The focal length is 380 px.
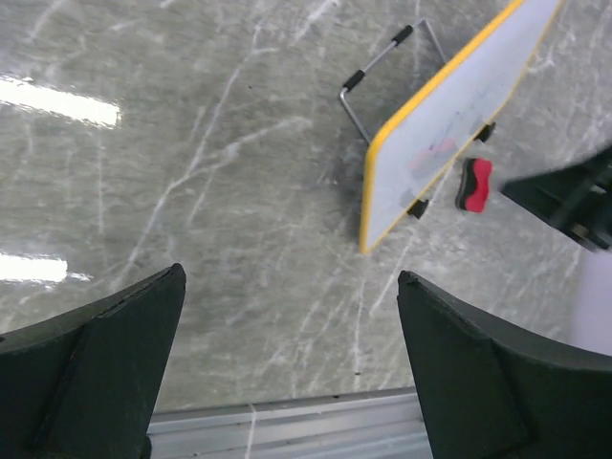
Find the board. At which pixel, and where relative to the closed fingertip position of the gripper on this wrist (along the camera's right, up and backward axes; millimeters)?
(421, 139), offset (101, 93, -156)

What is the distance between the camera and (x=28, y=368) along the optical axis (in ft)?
0.220

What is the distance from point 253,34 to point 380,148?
0.634 feet

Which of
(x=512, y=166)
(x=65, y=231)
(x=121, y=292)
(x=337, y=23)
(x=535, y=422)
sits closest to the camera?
(x=535, y=422)

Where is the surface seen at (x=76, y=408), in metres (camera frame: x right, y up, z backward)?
(-0.050, -0.039, -0.082)

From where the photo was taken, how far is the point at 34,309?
30.2 centimetres

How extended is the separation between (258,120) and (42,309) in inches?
9.85

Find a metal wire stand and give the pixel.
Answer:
(354, 80)

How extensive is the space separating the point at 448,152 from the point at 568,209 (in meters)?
0.134

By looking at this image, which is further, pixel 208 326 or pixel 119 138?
pixel 208 326

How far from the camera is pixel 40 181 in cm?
29.1

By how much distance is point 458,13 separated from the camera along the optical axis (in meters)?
0.465

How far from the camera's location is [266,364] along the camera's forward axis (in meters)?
0.413

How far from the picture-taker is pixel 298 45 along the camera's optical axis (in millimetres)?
373

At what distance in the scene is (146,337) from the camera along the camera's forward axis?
0.116 meters

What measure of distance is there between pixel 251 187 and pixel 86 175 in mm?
144

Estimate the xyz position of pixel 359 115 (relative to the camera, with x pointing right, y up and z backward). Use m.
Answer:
(0.061, 0.131, -0.419)

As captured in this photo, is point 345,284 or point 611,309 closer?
point 345,284

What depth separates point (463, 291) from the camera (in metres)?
0.551
